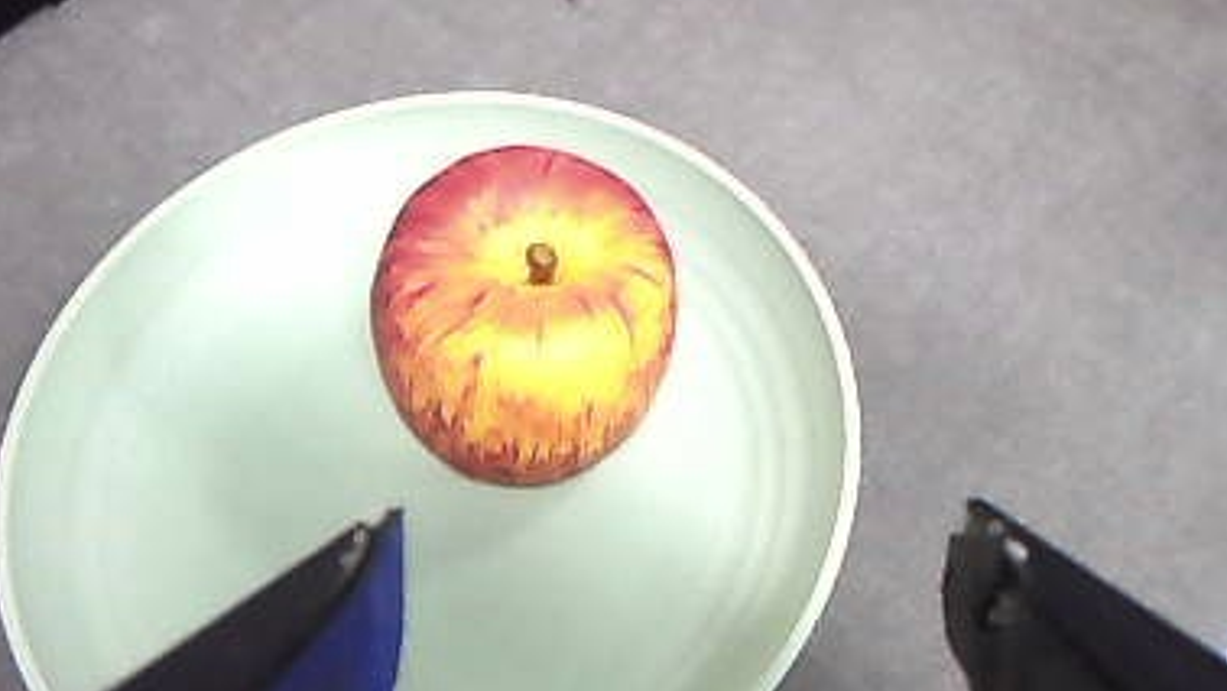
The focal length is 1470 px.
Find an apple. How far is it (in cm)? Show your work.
Pixel: (530, 274)
Edge pixels: (524, 147), (524, 484)
Span in pixels = 484 − 147 = 337 px
Real span ≈ 7.7 cm
Depth = focal length × real span ÷ span in pixels = 1470 × 7.7 ÷ 337 = 33.6 cm
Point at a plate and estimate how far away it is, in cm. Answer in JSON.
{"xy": [602, 621], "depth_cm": 33.9}
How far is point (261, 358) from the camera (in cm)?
37.8
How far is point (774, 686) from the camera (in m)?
0.312
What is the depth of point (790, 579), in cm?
33.2
